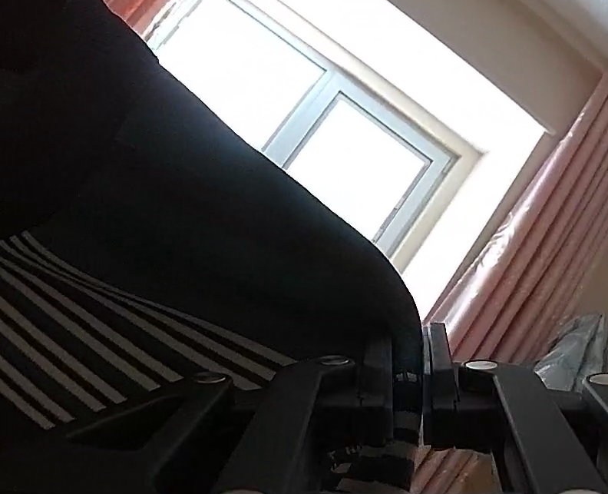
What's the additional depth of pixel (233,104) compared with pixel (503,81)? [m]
Pixel (233,104) is farther by 0.62 metres.
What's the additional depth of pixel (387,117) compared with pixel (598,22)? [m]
Pixel (387,117) is farther by 0.95 metres.
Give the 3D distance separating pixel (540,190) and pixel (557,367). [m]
approx 0.70 metres
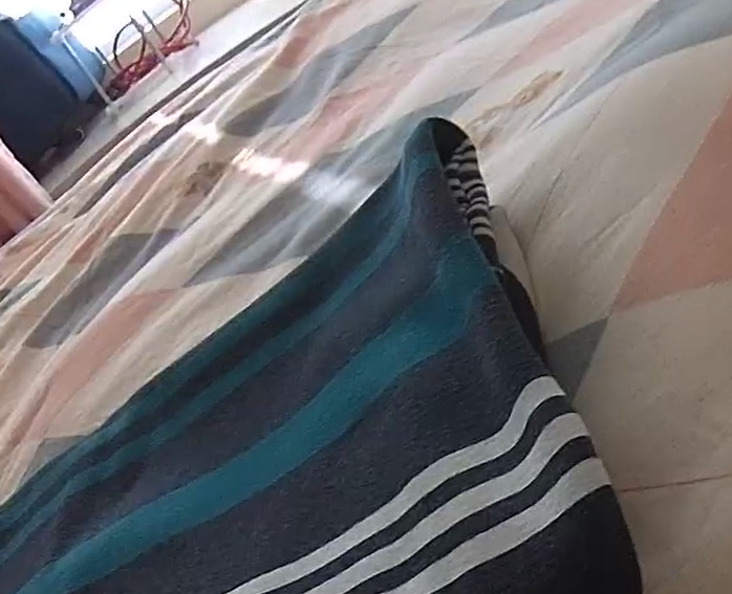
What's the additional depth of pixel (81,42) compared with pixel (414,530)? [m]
Pixel (81,42) is farther by 1.79 metres.
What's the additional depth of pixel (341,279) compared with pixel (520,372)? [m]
Pixel (341,279) is farther by 0.11 metres.
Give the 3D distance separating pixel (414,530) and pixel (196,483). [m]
approx 0.13 metres
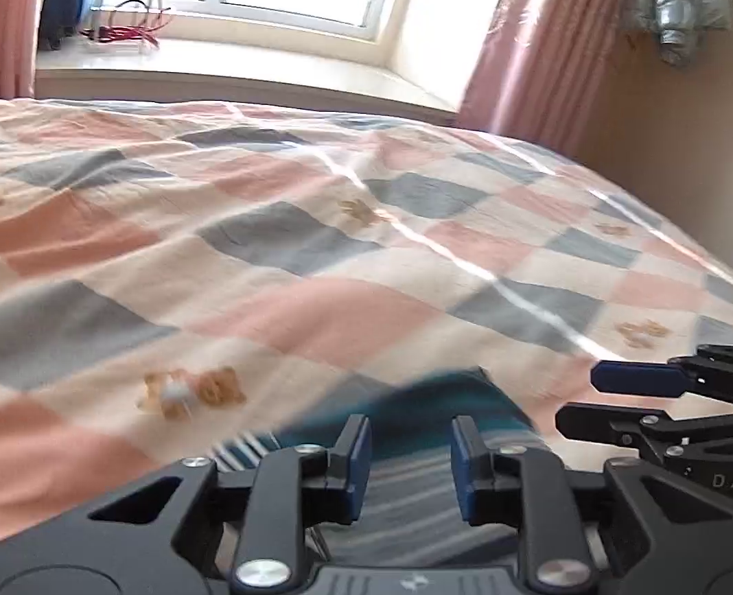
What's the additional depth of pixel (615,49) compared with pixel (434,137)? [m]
Pixel (615,49) is farther by 0.69 metres.
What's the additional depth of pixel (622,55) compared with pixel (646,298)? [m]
Pixel (622,55) is farther by 1.05 metres.
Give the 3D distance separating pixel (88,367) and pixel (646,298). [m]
approx 0.63 metres
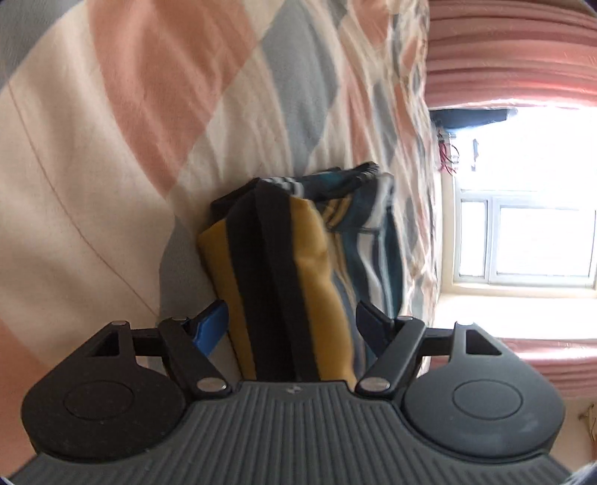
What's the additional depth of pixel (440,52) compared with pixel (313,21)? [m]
Pixel (440,52) is farther by 0.89 metres.
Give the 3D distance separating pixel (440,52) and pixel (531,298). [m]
approx 2.08 metres
